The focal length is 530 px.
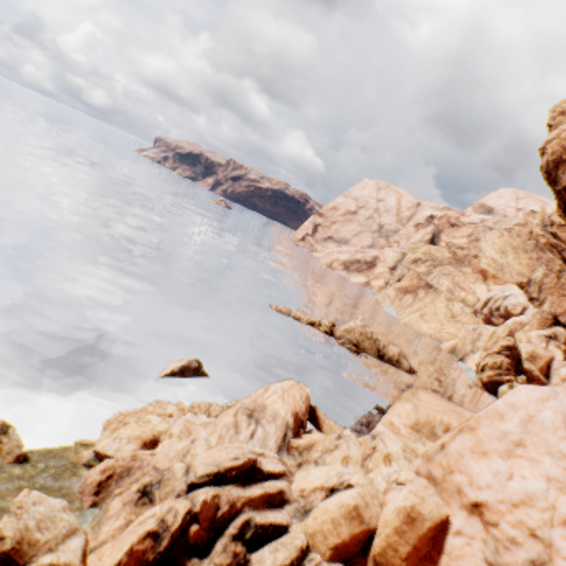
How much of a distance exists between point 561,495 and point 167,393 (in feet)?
68.2

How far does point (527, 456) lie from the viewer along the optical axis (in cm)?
1316

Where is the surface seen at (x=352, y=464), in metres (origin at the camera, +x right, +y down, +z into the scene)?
(2.03, 5.10, 16.35)

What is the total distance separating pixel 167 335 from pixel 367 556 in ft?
83.4

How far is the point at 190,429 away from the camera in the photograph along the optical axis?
63.9 feet

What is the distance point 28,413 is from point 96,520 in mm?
7831

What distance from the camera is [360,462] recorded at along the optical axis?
647 inches

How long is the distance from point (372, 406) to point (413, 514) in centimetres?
2952

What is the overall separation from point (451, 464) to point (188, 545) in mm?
6770

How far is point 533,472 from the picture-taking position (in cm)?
1297

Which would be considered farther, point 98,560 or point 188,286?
point 188,286

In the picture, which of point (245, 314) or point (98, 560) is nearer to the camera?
point (98, 560)

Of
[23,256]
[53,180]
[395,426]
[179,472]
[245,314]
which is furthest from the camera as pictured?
[53,180]

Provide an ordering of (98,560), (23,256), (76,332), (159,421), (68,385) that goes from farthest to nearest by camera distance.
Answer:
1. (23,256)
2. (76,332)
3. (68,385)
4. (159,421)
5. (98,560)

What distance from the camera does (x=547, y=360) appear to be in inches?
2772

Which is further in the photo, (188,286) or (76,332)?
(188,286)

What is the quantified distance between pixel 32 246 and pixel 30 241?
129cm

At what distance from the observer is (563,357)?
234 ft

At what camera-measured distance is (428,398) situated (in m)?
18.7

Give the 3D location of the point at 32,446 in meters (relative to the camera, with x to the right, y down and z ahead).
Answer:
(-9.12, 5.72, 20.72)

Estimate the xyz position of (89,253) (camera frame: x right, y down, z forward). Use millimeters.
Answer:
(-17227, -2991, 47816)

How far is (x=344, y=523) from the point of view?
556 inches

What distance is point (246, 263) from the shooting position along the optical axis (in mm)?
80549
